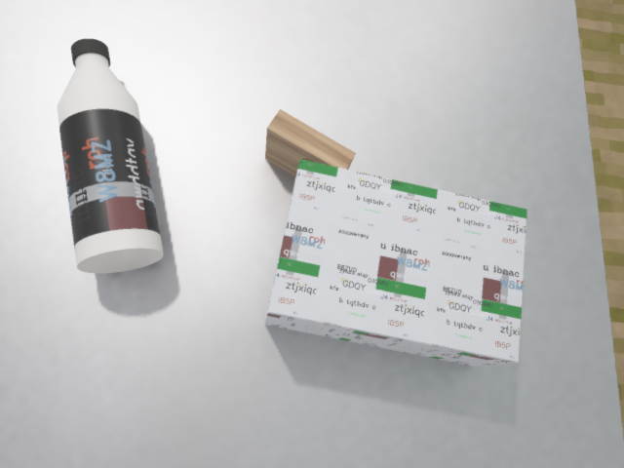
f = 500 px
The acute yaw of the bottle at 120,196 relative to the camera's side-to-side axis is 76°.
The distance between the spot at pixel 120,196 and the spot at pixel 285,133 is 13 cm.
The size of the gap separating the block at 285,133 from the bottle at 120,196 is 10 cm.
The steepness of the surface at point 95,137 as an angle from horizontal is 1°.
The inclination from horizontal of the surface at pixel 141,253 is 90°.
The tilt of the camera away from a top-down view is 18°.
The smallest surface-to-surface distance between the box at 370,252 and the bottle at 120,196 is 9 cm.
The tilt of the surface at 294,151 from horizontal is 90°.
